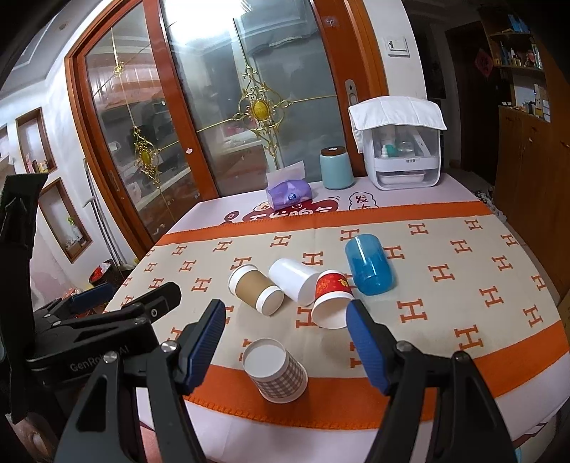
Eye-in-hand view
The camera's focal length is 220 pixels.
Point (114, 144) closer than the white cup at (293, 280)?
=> no
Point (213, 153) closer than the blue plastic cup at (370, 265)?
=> no
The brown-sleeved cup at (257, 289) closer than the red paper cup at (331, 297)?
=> no
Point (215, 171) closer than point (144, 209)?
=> yes
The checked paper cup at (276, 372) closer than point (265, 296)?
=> yes
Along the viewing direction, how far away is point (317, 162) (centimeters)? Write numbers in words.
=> eighty-three centimetres
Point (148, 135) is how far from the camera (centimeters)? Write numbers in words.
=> eighty-five centimetres
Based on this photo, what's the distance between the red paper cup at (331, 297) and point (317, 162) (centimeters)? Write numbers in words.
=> sixty-eight centimetres
